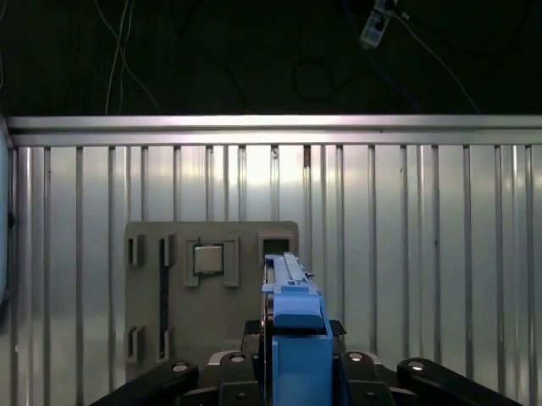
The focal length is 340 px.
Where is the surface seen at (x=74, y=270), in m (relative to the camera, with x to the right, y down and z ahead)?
(-0.237, 0.078, 0.407)

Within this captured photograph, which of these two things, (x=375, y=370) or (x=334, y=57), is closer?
(x=375, y=370)

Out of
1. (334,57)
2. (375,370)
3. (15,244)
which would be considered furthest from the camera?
(334,57)

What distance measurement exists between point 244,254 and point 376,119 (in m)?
0.231

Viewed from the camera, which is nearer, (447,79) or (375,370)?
(375,370)

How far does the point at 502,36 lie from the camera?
1.289 metres

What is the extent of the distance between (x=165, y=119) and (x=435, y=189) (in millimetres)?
347

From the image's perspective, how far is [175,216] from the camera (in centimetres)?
41.3

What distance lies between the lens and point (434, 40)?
1.277 metres

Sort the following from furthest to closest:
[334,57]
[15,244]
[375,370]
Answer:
1. [334,57]
2. [15,244]
3. [375,370]

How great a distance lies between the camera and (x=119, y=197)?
1.346 ft

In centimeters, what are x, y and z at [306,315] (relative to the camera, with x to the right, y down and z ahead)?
(1.4, 4.0, 12.3)

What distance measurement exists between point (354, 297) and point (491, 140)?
0.856 ft

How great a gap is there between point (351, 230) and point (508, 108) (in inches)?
49.99

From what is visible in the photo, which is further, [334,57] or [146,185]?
[334,57]

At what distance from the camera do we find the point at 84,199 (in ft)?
1.343

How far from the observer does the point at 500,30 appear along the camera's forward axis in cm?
129.0

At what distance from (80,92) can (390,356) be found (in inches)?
52.98

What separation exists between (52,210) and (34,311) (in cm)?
12.6

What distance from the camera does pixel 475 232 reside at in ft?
1.367

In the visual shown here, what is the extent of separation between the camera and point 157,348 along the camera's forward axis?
378 millimetres

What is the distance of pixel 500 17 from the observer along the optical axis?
4.233 ft

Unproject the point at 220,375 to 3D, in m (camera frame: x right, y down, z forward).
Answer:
(-0.015, 0.051, 0.101)
